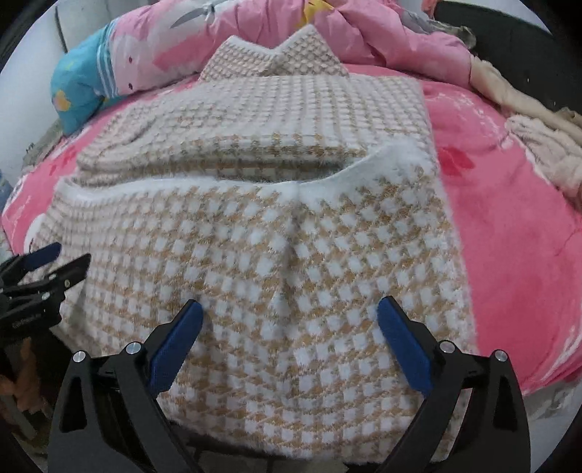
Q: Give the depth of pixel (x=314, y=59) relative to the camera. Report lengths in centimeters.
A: It's 22.8 centimeters away.
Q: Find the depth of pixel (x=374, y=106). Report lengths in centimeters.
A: I'd estimate 16.2 centimeters.
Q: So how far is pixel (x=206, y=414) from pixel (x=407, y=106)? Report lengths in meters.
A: Approximately 0.272 meters.
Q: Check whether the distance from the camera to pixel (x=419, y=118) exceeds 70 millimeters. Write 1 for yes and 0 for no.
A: 1
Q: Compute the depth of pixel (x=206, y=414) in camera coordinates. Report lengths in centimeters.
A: Depth: 8.7 centimeters.
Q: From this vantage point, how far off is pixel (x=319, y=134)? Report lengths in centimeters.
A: The camera is 12.8 centimeters from pixel (x=319, y=134).
